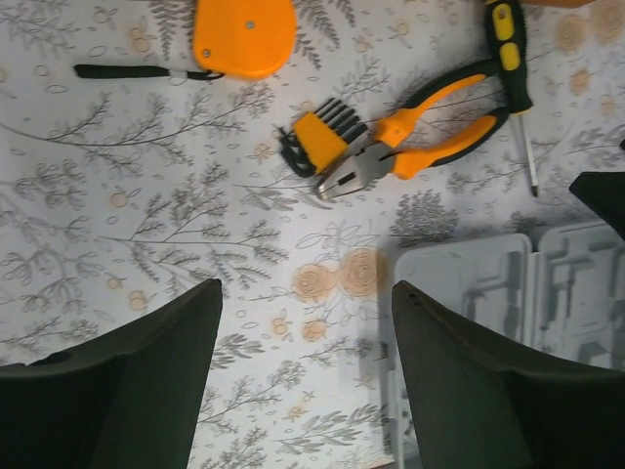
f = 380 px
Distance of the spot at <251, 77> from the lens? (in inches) Around 8.9 inches.
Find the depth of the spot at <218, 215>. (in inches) Around 10.0 inches.
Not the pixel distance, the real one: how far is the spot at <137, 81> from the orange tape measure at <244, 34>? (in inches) Around 2.8 inches.
